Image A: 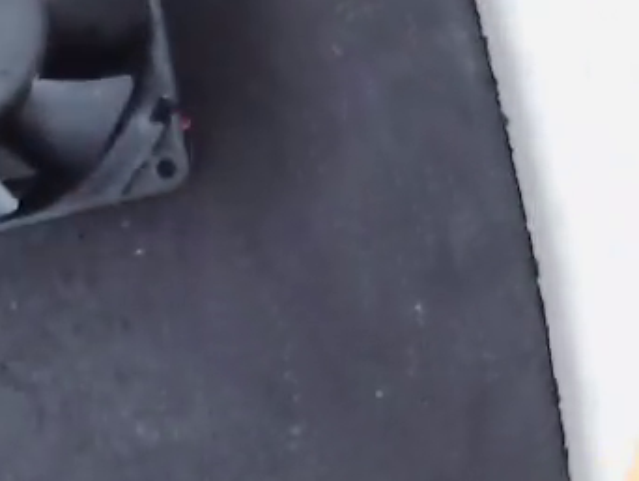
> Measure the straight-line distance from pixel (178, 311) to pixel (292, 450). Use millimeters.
45
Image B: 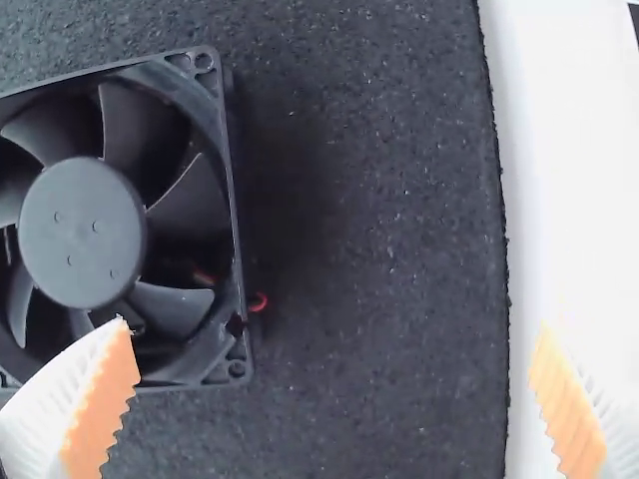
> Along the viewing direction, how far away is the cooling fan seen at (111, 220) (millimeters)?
138
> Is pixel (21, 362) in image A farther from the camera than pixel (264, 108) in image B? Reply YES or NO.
YES
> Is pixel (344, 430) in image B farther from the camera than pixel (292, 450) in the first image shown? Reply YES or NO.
NO
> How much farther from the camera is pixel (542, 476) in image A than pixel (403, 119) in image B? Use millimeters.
96
